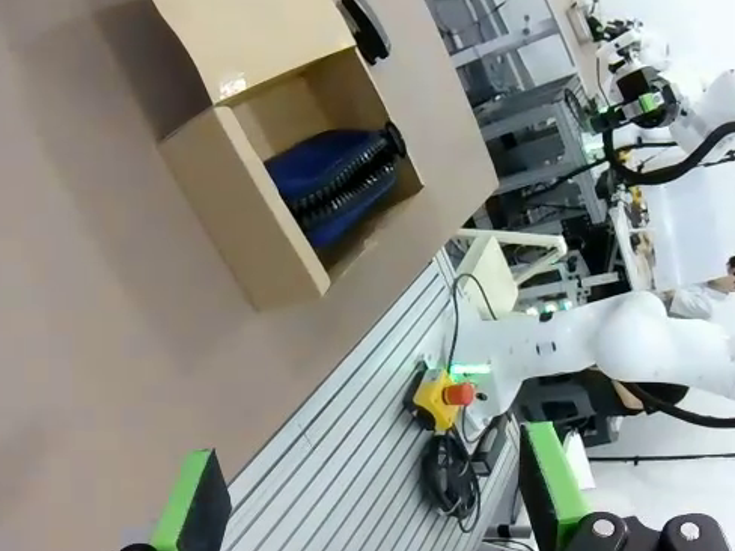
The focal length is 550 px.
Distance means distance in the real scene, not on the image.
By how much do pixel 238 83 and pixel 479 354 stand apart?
70.6 centimetres

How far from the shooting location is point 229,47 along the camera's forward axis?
415 mm

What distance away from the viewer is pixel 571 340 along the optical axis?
88.3 centimetres

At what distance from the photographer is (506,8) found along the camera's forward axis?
350.1cm

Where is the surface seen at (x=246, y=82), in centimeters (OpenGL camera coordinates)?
(-10.0, 16.1, -42.5)

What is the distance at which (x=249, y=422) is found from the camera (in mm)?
473

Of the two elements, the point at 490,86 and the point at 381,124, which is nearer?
the point at 381,124

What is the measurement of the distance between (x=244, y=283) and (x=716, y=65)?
4.044 metres

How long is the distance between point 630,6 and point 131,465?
13.619ft

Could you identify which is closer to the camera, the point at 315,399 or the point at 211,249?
the point at 211,249

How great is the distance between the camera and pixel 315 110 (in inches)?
24.81

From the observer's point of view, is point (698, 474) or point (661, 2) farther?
point (661, 2)

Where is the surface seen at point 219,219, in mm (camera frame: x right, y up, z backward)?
(-127, 49, -453)

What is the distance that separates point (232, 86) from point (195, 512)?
1.205ft

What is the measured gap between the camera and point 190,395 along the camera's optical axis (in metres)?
0.431

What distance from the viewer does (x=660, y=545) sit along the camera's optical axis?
0.296 ft

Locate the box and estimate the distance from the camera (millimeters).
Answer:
(241, 219), 441 millimeters

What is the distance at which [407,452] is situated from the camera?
0.879 meters
